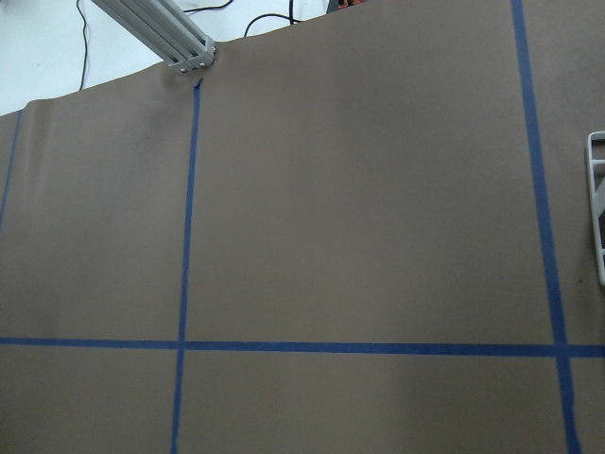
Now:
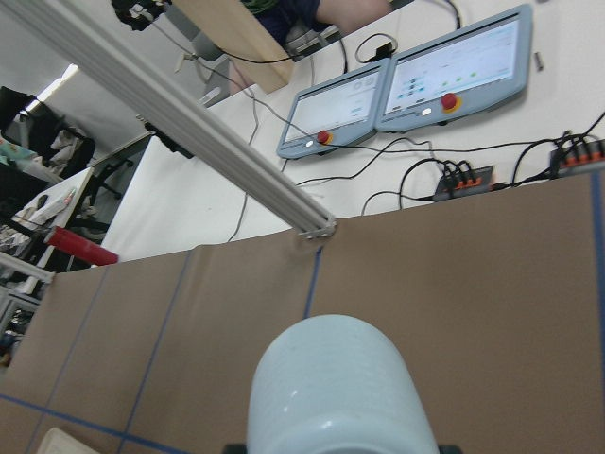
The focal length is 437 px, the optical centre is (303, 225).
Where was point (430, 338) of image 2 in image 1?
[342, 160]
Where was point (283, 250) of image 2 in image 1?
[149, 92]
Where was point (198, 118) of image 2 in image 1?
out of view
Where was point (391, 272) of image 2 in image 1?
[290, 98]
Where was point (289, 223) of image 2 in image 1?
[156, 53]
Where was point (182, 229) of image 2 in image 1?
[5, 95]
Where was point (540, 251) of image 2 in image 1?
[455, 50]
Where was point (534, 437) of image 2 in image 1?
[459, 237]
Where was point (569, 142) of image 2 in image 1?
out of view
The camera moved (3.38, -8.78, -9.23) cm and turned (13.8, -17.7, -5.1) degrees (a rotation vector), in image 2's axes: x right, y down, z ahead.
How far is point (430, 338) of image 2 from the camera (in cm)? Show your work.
Same point in image 1: (342, 160)
Lens distortion: small
With the camera's turn undone = (342, 160) rotated by (-13.8, 17.7, 5.1) degrees = (488, 276)
Parallax in y = 276 - 338 = -62 px
Pixels from centre = 276 - 225 = 51 px
Depth = (focal length · move down - pixels from centre · move ahead) / parallax = (437 · (-8.78) - 51 · (-9.23)) / (-62) = (-3836.86 - (-470.73)) / (-62) = -3366.13 / (-62) = 54.3 cm
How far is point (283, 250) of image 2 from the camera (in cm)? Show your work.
Same point in image 1: (149, 92)
Lens distortion: small
With the camera's turn undone = (149, 92) rotated by (-13.8, 17.7, 5.1) degrees = (300, 200)
Parallax in y = 200 - 250 = -50 px
Pixels from centre = 200 - 225 = -25 px
Depth = (focal length · move down - pixels from centre · move ahead) / parallax = (437 · (-8.78) - (-25) · (-9.23)) / (-50) = (-3836.86 - 230.75) / (-50) = -4067.61 / (-50) = 81.4 cm
